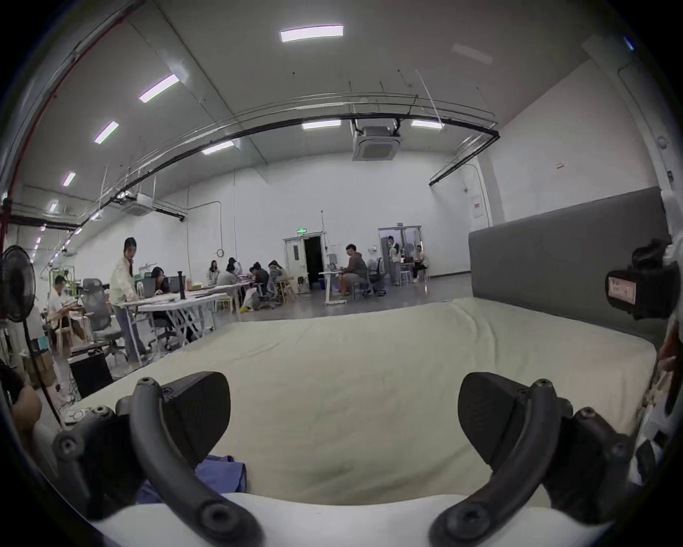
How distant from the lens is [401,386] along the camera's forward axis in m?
0.489

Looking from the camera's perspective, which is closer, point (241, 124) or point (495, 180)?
point (241, 124)

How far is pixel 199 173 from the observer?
6.162 meters

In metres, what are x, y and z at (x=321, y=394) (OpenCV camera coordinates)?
(-0.056, 0.336, 0.503)

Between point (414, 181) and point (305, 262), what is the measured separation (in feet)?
17.227

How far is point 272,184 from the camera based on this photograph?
6970mm

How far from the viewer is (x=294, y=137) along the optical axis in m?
5.626

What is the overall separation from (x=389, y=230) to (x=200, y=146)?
20.848ft

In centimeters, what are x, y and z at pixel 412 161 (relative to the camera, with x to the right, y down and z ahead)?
(280.4, -448.6, 700.2)

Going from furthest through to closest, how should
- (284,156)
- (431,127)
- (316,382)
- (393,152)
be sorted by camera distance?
(284,156) → (431,127) → (393,152) → (316,382)

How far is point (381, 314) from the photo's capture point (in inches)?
52.45

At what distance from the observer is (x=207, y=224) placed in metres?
6.917

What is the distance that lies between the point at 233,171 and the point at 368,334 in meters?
8.702

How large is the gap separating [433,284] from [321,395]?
5989 mm

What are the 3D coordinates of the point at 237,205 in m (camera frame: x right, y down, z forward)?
(-4.050, -2.679, 6.942)

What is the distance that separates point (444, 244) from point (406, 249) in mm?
1622

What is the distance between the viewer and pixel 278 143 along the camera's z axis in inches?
229.26

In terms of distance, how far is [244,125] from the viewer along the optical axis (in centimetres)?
433.6

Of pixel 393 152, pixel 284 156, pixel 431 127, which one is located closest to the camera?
pixel 393 152

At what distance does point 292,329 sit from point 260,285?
3758 mm

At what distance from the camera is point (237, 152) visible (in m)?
5.722

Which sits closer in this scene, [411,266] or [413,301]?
[413,301]
